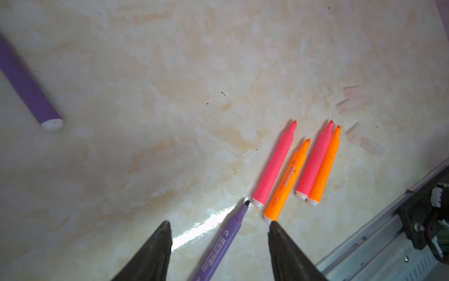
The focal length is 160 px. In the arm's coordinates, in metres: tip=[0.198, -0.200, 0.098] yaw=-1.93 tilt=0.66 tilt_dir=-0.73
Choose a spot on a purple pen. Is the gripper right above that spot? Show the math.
Purple pen: at (234, 223)
Spot straight below the gripper: (195, 199)
Offset right in the picture ≈ 0.044 m
Offset up in the picture ≈ -0.025 m
Picture right, in the arm's axes = (cos(yaw), sin(yaw)) = (cos(-1.93), sin(-1.93)) = (-0.352, -0.936)
Picture up, in the arm's axes = (-sin(yaw), cos(yaw)) = (0.936, -0.352)
Move = offset right × picture right + offset up × picture up = 0.044 × (-0.352, -0.936) + (-0.025) × (0.936, -0.352) = (-0.039, -0.032) m
Goal = tip + move = (0.198, -0.200) + (-0.039, -0.032) = (0.159, -0.232) m
Distance to move = √((-0.039)² + (-0.032)²) = 0.050 m
Lined up (within 0.02 m)? 0.050 ≥ 0.02, so no
